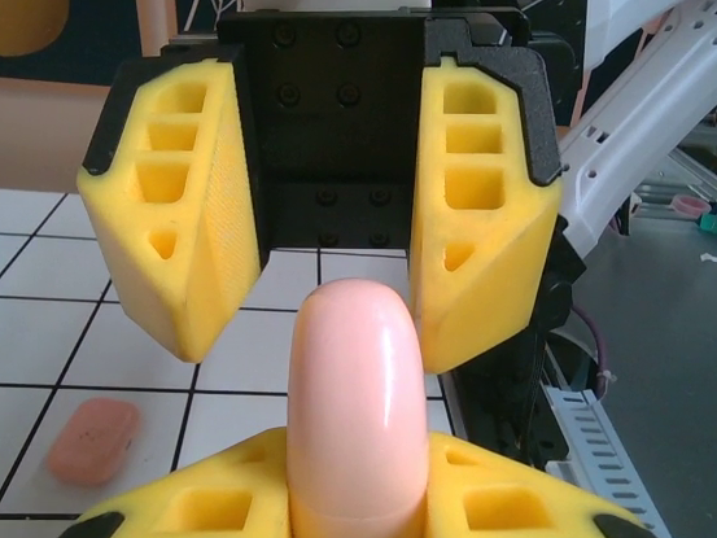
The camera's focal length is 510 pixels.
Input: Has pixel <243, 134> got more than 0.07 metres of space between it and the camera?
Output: yes
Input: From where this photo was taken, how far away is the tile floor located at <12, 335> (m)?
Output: 0.412 metres
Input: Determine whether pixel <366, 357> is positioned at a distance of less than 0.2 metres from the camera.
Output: yes
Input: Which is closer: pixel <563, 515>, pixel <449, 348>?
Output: pixel <563, 515>
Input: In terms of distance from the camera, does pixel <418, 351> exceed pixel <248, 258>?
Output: no
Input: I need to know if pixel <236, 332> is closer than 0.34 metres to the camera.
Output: no
